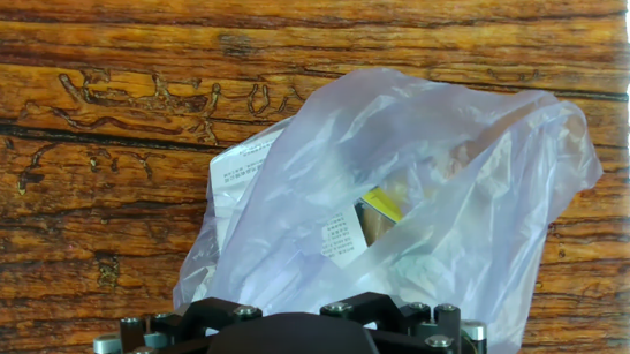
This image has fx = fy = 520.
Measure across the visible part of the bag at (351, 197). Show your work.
Real size ≈ 24.6 cm
Edge pixels: (211, 171), (545, 234)
Apparent size = sqrt((545 - 211)^2 + (234 - 171)^2) = 340 px
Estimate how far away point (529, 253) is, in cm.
32.8
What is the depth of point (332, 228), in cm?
37.3
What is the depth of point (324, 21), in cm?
43.8
